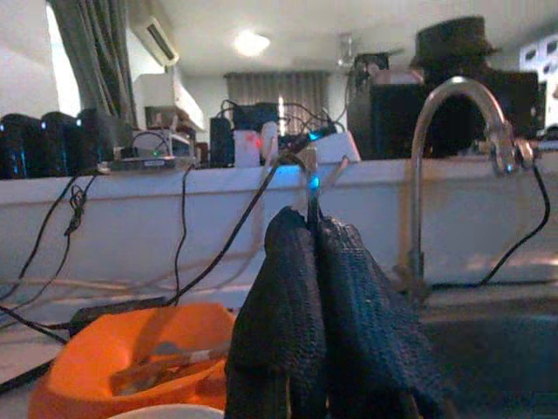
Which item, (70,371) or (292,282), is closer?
(292,282)

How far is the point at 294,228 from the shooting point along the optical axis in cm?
8.6

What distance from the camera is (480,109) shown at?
14.73 inches

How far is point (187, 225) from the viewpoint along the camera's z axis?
1.841 feet

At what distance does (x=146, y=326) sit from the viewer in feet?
1.48

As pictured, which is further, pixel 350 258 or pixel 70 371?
pixel 70 371

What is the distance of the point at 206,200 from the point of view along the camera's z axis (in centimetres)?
55.7

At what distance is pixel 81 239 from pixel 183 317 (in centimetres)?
23.5

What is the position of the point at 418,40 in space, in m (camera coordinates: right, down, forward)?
(0.292, -0.366, 0.738)

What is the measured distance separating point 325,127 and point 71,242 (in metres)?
0.45

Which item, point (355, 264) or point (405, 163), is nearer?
point (355, 264)

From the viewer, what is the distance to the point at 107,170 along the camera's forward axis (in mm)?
497

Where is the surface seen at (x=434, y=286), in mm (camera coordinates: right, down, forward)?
(270, 133, 612)

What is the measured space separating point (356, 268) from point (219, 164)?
0.55 meters

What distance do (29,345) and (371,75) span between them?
74.0 centimetres

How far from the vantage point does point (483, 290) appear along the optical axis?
0.60m

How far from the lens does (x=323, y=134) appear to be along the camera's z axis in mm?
552

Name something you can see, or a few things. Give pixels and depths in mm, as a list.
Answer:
- orange bowl [105, 357]: 398 mm
- silver tap [418, 175]: 527 mm
